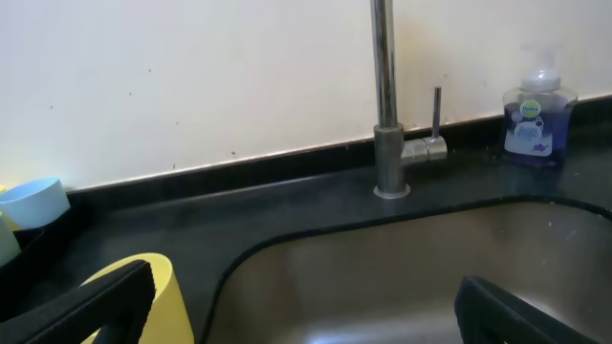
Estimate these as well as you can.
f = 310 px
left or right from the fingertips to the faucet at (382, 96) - Right.
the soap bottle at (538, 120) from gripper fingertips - 43 cm.
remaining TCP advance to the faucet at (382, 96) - 31 cm.
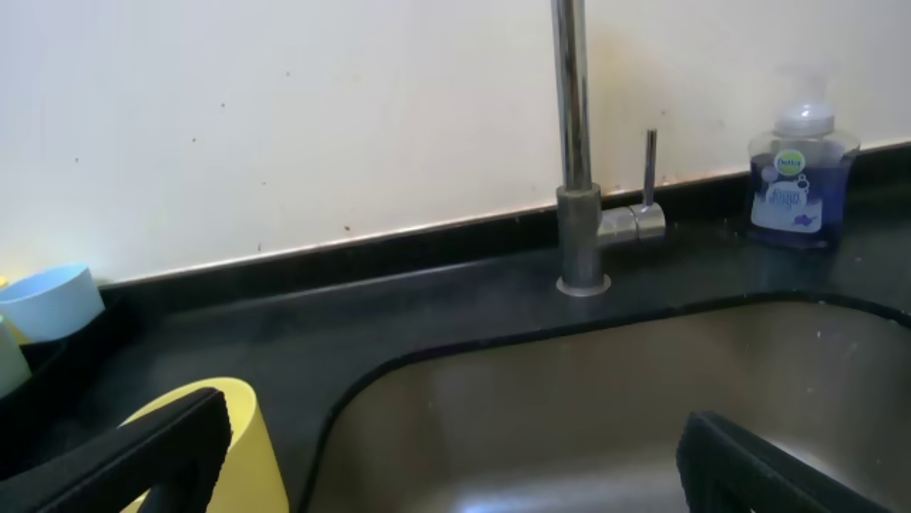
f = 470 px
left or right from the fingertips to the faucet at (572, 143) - Right.
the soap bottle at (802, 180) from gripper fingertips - 44 cm.
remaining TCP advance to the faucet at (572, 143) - 31 cm.
